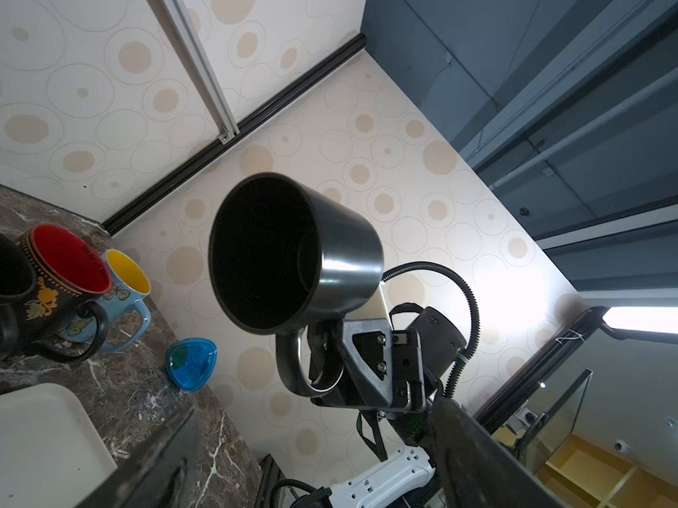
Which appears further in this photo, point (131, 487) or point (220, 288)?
point (220, 288)

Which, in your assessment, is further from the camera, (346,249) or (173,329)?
(173,329)

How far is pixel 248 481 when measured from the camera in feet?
1.85

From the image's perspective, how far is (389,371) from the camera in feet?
0.80

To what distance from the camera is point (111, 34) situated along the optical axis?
1.464ft

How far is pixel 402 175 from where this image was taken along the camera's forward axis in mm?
874

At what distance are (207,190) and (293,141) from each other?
29.2 centimetres

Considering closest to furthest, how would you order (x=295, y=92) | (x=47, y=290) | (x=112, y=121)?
(x=47, y=290)
(x=112, y=121)
(x=295, y=92)

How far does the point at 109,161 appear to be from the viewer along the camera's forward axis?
2.027ft

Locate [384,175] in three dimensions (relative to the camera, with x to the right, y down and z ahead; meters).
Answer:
(0.131, -0.220, 0.869)

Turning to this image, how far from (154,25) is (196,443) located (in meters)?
0.66

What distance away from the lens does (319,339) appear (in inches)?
8.03

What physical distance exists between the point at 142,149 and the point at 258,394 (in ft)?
2.13

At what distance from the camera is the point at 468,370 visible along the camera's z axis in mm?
811

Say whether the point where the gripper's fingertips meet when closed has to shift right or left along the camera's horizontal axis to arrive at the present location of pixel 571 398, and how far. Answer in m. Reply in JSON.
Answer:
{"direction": "right", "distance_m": 0.502}

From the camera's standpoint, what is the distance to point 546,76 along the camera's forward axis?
7.034ft

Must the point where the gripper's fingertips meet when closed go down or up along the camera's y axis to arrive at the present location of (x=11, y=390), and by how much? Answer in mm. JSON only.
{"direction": "down", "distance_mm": 88}

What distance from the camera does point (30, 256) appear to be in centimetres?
27.5

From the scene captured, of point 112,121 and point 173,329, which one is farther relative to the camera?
point 173,329

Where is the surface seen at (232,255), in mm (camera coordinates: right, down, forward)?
(-70, 1, 181)

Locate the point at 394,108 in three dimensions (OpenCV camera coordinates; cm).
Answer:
(16.8, -42.6, 90.8)

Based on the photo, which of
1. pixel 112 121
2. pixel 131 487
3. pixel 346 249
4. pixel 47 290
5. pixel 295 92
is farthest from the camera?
pixel 295 92

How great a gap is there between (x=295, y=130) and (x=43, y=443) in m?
0.82

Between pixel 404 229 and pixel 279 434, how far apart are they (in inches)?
24.60

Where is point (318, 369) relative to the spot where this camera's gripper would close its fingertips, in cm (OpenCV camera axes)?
(-0.7, 3.1, 12.1)

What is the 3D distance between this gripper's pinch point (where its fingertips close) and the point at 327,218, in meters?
0.09

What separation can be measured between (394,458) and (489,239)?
0.62 metres
